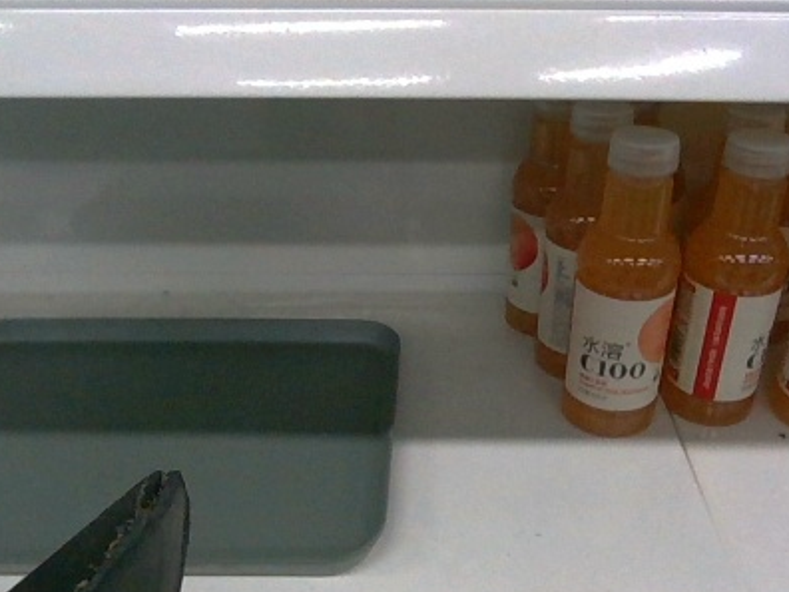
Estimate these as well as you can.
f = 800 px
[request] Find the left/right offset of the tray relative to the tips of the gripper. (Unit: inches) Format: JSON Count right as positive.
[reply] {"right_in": -4.9}
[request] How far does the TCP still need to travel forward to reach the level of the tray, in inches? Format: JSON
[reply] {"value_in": 12.8}
